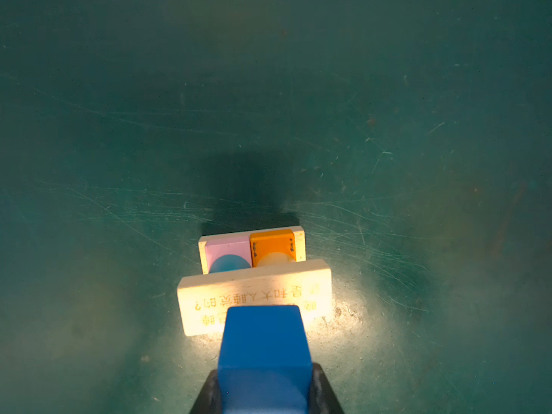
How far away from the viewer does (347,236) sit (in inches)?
8.06

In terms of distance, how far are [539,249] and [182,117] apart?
11.83 inches

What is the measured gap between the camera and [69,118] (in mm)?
170

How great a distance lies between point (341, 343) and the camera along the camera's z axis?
0.22 meters

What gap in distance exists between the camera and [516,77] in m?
0.20

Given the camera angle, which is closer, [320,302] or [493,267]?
[320,302]

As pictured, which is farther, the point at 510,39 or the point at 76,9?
the point at 510,39

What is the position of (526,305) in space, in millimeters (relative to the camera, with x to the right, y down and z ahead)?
(219, 81, 231)

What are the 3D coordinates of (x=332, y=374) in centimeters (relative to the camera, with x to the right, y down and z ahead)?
(5.1, 14.2, 22.5)

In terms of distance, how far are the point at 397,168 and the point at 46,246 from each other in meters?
0.27

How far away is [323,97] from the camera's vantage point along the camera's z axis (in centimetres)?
18.5

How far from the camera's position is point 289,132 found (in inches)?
7.37

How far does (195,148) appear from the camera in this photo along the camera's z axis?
0.18 m

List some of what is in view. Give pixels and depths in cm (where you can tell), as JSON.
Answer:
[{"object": "orange bar", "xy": [272, 243], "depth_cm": 17.1}, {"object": "teal cylinder", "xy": [228, 264]}, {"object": "blue cube", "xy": [262, 340], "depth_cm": 8.8}]

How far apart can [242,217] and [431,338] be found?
196mm

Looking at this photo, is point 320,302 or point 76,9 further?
point 76,9

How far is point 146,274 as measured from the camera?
19.3 cm

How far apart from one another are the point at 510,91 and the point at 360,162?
0.11m
